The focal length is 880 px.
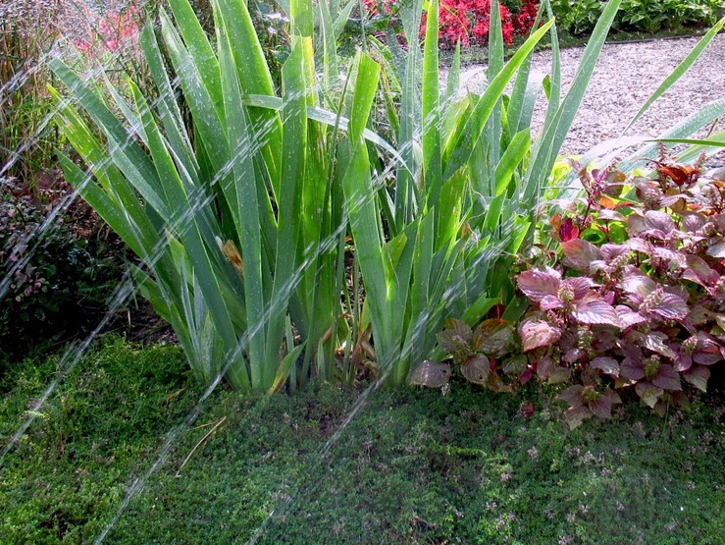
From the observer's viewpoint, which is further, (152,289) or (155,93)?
(155,93)

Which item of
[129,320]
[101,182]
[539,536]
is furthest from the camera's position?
[129,320]

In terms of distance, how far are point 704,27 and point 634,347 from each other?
22.0 ft

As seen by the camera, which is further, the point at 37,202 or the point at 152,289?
the point at 37,202

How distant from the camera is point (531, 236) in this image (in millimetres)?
2193

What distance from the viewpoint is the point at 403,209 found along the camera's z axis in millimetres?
2147

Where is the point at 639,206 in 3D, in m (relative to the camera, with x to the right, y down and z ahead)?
(0.69, -0.16, 2.15)

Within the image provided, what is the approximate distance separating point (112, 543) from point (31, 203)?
1.23m

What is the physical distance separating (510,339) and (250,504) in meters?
0.69

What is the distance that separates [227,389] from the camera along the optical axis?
2191mm

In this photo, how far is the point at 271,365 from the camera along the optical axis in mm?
2100

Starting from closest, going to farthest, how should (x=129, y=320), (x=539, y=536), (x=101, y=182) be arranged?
(x=539, y=536), (x=101, y=182), (x=129, y=320)

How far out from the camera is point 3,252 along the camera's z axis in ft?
8.24

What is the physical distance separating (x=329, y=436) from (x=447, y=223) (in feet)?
1.80

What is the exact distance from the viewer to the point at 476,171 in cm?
216

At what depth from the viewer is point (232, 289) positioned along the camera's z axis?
6.75 ft

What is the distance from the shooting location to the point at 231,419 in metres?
2.08

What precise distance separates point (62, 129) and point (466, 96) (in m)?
0.97

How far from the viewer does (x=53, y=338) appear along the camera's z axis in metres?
2.60

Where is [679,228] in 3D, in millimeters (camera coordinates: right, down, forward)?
(773, -107, 2080)

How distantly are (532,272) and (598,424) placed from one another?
0.39m

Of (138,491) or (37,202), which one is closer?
(138,491)

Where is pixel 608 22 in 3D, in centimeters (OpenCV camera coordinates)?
(64, -65, 219)
